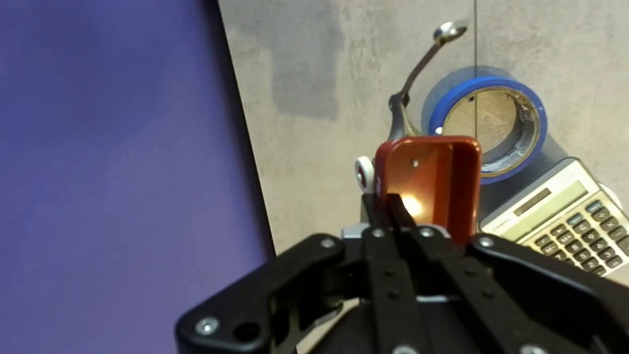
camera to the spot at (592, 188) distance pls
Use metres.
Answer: 0.322 m
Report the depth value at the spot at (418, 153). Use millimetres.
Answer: 175 mm
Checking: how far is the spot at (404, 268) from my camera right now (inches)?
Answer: 3.9 in
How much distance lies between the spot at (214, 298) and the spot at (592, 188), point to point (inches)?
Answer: 14.1 in
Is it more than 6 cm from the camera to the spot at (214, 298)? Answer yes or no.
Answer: yes
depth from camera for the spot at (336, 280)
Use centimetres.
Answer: 12.2 cm
